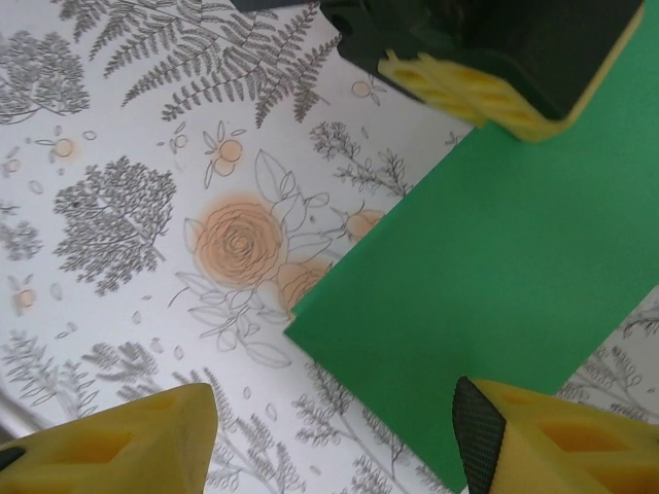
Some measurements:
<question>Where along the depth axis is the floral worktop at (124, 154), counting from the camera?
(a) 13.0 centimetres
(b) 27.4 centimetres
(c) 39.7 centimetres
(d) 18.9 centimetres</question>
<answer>d</answer>
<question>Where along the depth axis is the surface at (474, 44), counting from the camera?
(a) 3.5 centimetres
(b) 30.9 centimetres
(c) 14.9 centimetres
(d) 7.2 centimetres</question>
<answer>d</answer>
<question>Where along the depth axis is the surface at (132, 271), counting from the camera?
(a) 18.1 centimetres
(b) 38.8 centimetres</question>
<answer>a</answer>
